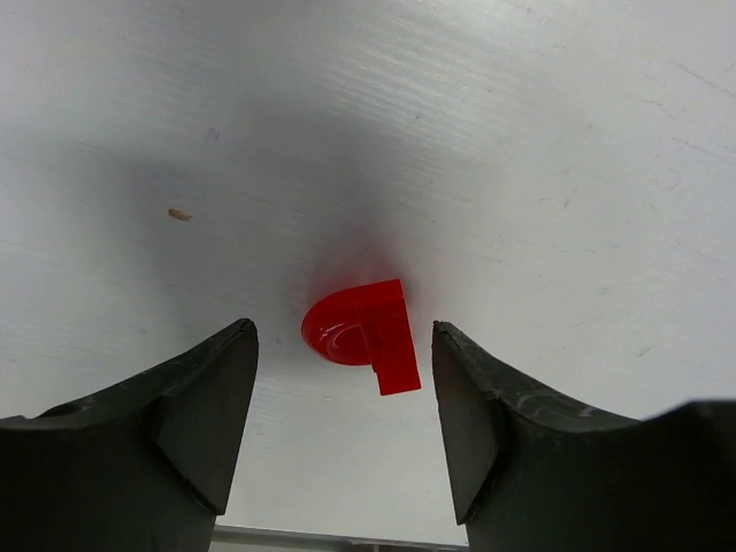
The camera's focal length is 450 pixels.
Camera-to-rounded red lego at (362,328) range, in mm? Digits only.

146

Say the depth of the surface at (209,481). Report lengths in mm. Digits only.

104

So how far away from us is the surface at (199,47) in this picture, in mm? Digits only.

112

Checking: how far is the surface at (483,478) from my camera right now, in mm? Digits only.

86

What depth does the camera see the surface at (717,378) at, in mm? Digits only.

217

Work out how far the surface at (199,47) is from the rounded red lego at (362,328). Report lengths in mm. Digits only.

91

Is the surface at (289,409) further away from the camera than the surface at (592,282)? Answer yes or no.

yes

